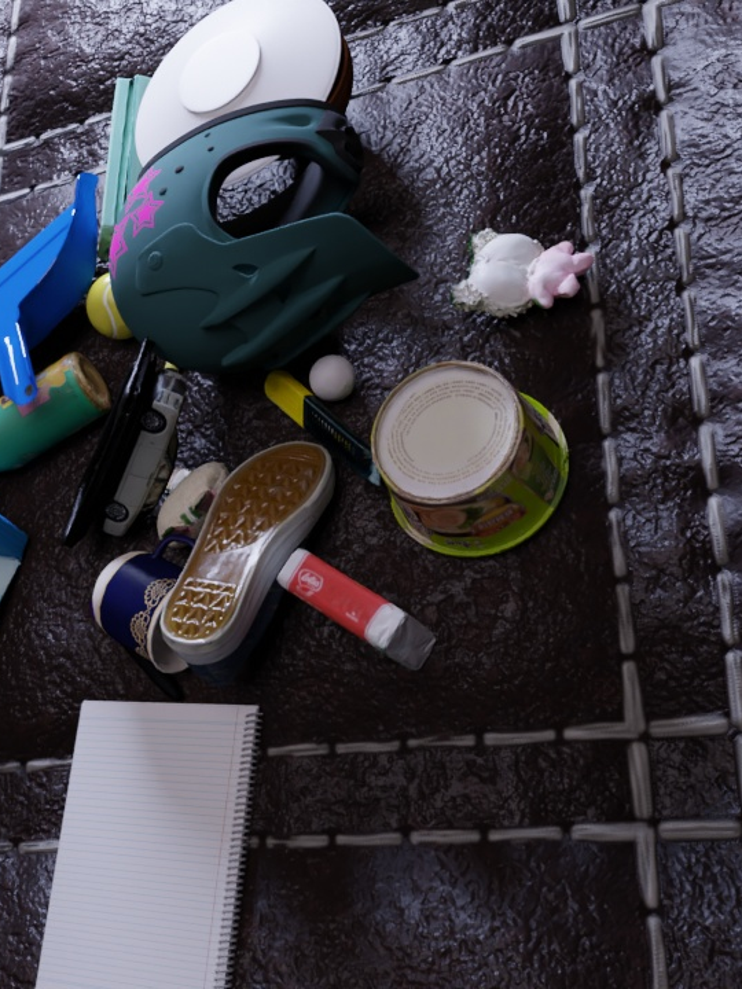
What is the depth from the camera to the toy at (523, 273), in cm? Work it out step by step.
Edge pixels: (470, 242), (594, 261)
True size across the view ≈ 10.4 cm
Size in pixels = √((594 − 470)² + (261 − 242)²) = 125 px
Focal length ≈ 1260 px
Depth = focal length × true size ÷ size in pixels = 1260 × 10.4 ÷ 125 = 104.8 cm
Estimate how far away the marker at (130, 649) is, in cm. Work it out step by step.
Edge pixels: (142, 610), (175, 701)
True size across the view ≈ 8.5 cm
Size in pixels = √((175 − 142)² + (701 − 610)²) = 97 px
Depth = focal length × true size ÷ size in pixels = 1260 × 8.5 ÷ 97 = 110.4 cm
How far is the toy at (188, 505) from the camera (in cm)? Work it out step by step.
Edge pixels: (201, 465), (162, 539)
True size across the view ≈ 7.4 cm
Size in pixels = √((201 − 162)² + (539 − 465)²) = 84 px
Depth = focal length × true size ÷ size in pixels = 1260 × 7.4 ÷ 84 = 111.0 cm
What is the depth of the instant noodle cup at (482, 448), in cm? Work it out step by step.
Edge pixels: (371, 454), (569, 454)
True size across the view ≈ 15.4 cm
Size in pixels = 569 − 371 = 198 px
Depth = focal length × true size ÷ size in pixels = 1260 × 15.4 ÷ 198 = 98.0 cm
